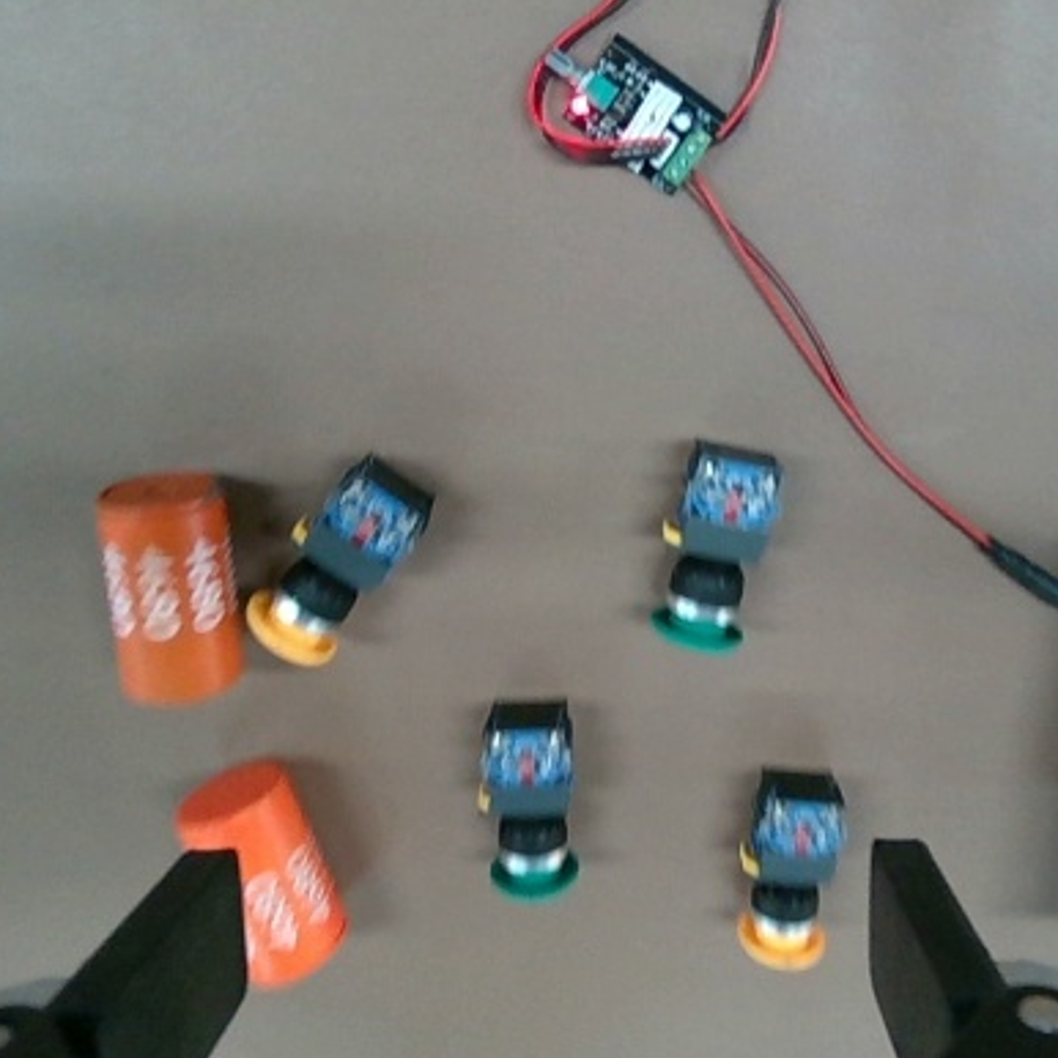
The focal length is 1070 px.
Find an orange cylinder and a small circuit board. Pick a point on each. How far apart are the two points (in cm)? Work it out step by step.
Orange cylinder: at (163, 522), depth ≈ 38.8 cm
Small circuit board: at (631, 100), depth ≈ 37.3 cm
Offset across the image ≈ 22.7 cm
Depth offset = 38.8 - 37.3 = 1.5 cm
Total distance = √(offset across the image² + depth offset²) = √(22.7² + 1.5²) = 22.7 cm
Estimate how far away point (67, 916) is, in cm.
48.0
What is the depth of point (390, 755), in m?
0.462
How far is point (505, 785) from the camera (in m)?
0.434
